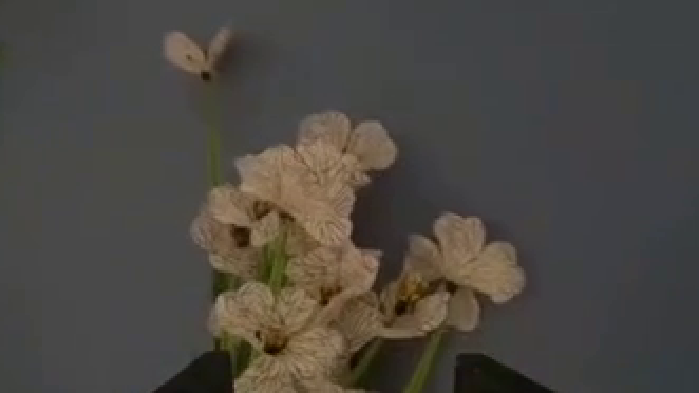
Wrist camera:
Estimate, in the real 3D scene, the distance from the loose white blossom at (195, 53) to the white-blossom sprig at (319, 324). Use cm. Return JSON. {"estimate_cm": 12}
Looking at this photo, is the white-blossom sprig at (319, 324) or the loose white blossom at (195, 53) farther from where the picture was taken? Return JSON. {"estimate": "loose white blossom"}
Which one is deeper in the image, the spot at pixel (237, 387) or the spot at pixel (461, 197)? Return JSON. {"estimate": "spot at pixel (461, 197)"}
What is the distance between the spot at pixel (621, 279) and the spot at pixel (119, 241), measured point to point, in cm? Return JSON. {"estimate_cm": 20}
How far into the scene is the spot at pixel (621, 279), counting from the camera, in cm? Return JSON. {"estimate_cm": 18}
